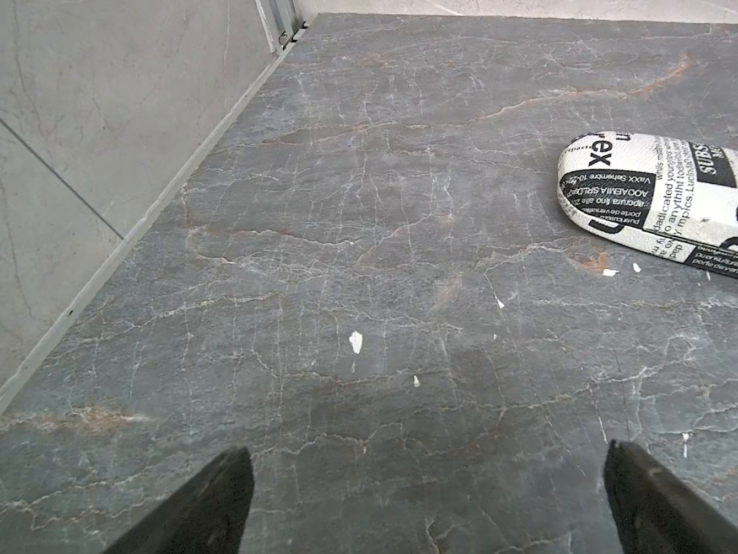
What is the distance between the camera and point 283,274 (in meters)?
0.211

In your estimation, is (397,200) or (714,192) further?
(397,200)

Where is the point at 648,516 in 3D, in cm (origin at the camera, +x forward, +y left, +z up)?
(7.0, -5.8, -4.6)

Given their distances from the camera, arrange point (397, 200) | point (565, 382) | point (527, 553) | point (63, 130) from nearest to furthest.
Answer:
point (527, 553) → point (565, 382) → point (397, 200) → point (63, 130)

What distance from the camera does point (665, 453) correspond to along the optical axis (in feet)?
0.412

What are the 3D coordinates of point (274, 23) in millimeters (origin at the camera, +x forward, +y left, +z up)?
(413, 99, 258)

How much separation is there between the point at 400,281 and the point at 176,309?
11.8 centimetres

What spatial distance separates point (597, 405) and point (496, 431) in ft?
0.140

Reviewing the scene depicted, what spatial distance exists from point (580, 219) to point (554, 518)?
0.124 metres

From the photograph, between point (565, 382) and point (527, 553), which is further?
point (565, 382)

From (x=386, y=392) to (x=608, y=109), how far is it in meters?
0.237

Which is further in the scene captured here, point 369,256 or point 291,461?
point 369,256

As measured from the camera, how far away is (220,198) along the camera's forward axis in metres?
0.255

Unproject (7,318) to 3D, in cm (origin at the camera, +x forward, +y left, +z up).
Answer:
(26.0, 21.0, -2.2)

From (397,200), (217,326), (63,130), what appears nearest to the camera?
(217,326)

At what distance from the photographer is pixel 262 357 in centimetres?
18.6

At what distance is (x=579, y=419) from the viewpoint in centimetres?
13.9

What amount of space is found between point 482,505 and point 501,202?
0.144 m

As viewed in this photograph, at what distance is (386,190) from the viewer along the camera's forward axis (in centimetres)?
23.1

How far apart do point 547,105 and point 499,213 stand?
11.0cm

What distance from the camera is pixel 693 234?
14.3cm

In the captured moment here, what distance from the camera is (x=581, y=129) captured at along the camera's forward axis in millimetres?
228

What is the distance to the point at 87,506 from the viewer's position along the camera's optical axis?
6.58 inches
